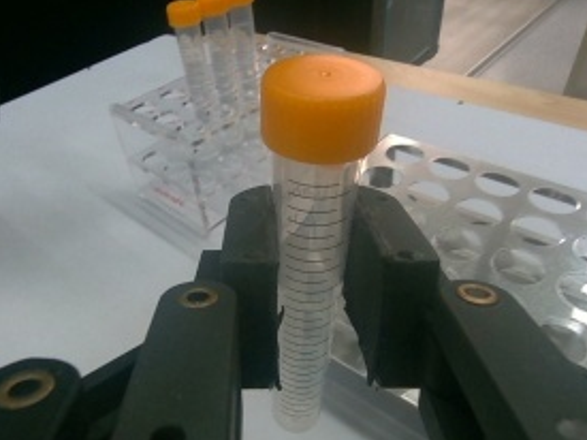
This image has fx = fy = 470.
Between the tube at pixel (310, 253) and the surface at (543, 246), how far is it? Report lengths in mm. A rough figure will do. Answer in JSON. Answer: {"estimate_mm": 132}
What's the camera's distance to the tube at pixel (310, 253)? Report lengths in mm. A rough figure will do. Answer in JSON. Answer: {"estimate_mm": 85}
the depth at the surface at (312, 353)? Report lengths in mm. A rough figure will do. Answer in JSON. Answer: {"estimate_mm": 103}
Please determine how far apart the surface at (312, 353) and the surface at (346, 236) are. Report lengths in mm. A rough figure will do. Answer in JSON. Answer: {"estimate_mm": 31}
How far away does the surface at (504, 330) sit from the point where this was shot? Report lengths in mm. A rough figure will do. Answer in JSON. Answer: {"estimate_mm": 65}
